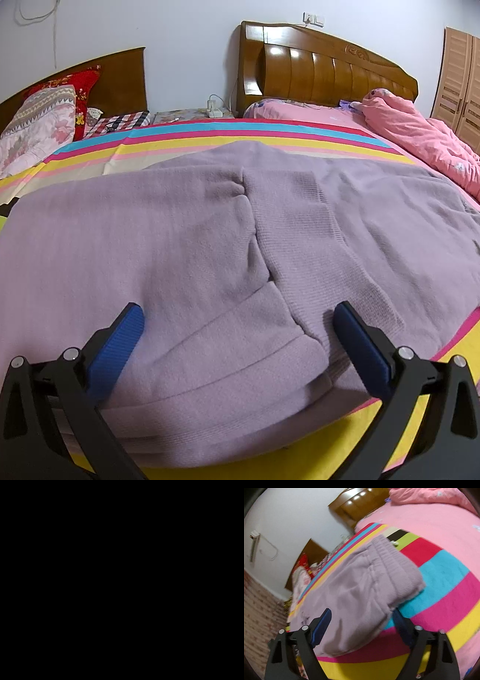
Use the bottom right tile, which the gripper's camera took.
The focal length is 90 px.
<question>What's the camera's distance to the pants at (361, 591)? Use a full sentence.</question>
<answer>The distance from the camera to the pants at (361, 591) is 13 cm.</answer>
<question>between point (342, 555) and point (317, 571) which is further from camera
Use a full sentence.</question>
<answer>Of the pair point (342, 555) and point (317, 571), the one farther out is point (317, 571).</answer>
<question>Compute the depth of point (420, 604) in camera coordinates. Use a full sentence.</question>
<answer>From the viewpoint of this photo, point (420, 604) is 9 cm away.</answer>
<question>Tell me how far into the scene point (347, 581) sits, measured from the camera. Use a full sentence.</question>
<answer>Along the camera's viewing axis, point (347, 581) is 18 cm out.</answer>
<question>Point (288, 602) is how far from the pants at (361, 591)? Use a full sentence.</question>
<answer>The 3D distance between the pants at (361, 591) and point (288, 602) comes to 245 cm.</answer>
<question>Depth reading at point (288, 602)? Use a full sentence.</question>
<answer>The depth of point (288, 602) is 169 cm.</answer>
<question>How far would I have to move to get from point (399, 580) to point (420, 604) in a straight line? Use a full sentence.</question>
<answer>Measured point to point, point (399, 580) and point (420, 604) are 4 cm apart.</answer>
